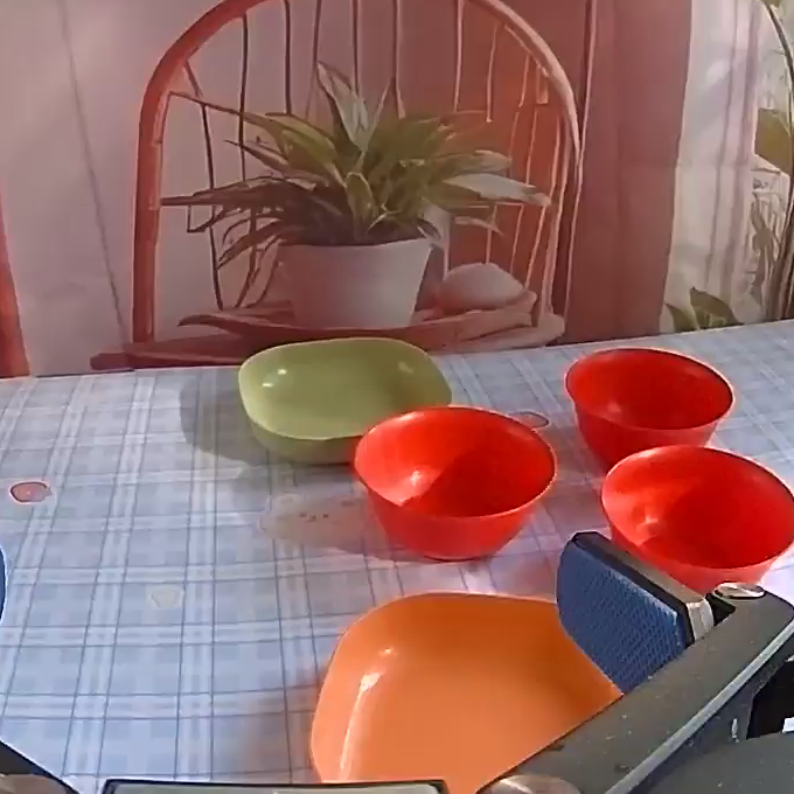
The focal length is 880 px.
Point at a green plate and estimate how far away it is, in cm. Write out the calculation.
Location: (315, 398)
Edge pixels: (245, 412), (449, 386)
Span in the image = √((449 - 245)² + (412 - 386)²) = 206 px
Actual span ≈ 14.7 cm
Depth = focal length · actual span / span in the image = 880 · 14.7 / 206 = 62.8 cm
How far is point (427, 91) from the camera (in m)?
0.734
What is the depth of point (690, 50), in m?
0.732
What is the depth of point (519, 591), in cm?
45.0
